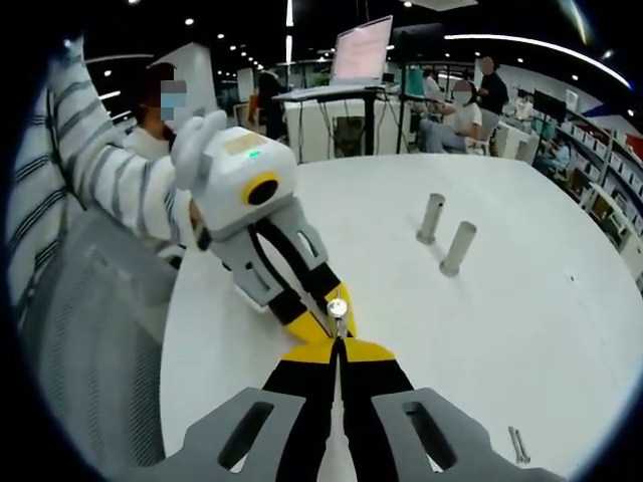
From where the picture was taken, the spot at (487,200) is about 33.6 cm away.
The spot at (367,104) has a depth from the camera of 63.1 cm.
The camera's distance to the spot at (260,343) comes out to 16.9 cm.
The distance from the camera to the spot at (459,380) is 13.0 cm.
